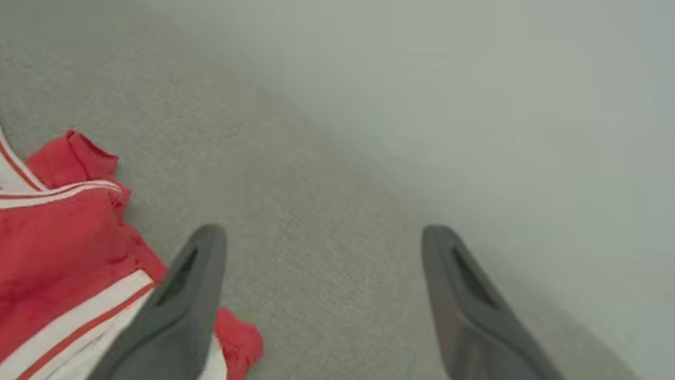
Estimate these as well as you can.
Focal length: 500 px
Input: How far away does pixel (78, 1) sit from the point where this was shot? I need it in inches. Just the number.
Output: 16.1
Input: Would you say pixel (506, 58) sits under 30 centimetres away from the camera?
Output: No
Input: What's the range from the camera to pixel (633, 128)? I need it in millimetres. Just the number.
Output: 511
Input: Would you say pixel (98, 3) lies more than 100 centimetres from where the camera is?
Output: No
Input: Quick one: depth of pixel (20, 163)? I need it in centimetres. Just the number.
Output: 27.6
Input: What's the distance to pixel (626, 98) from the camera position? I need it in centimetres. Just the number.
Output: 50.0
